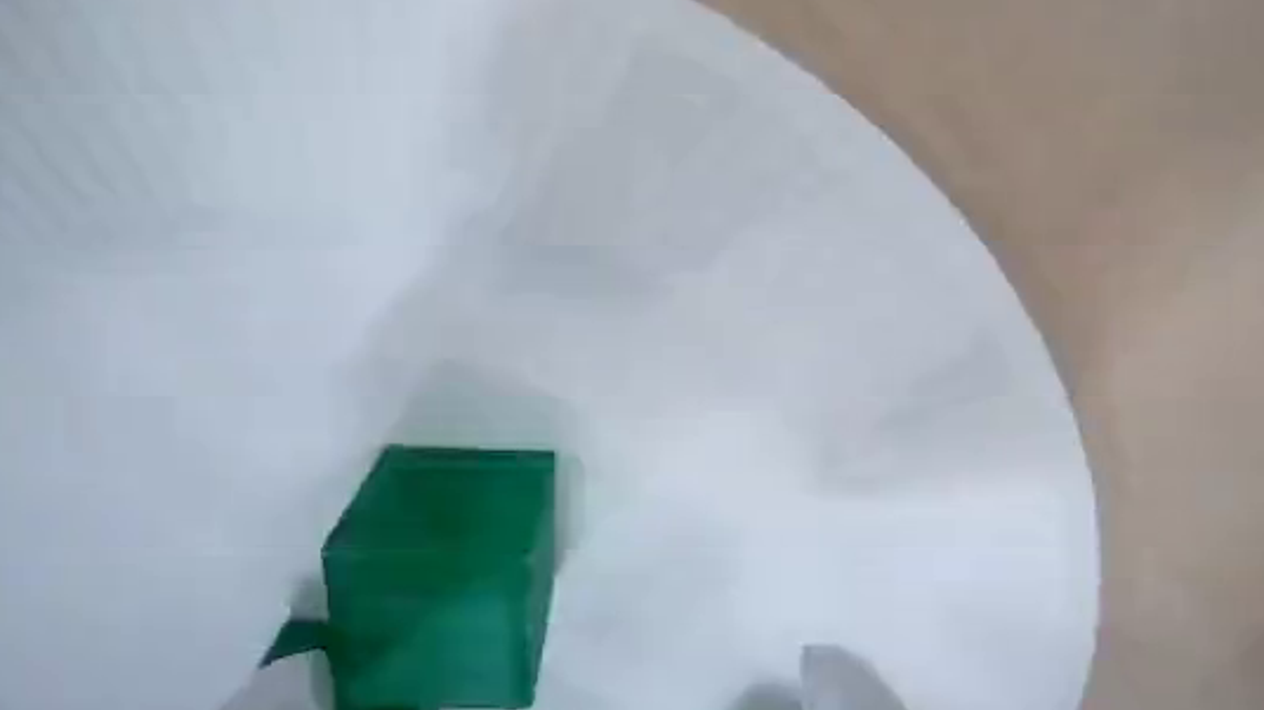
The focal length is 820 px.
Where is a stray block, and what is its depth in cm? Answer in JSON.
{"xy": [439, 557], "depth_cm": 9.6}
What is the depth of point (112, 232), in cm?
10.0
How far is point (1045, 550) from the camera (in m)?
0.116
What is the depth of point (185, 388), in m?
0.109
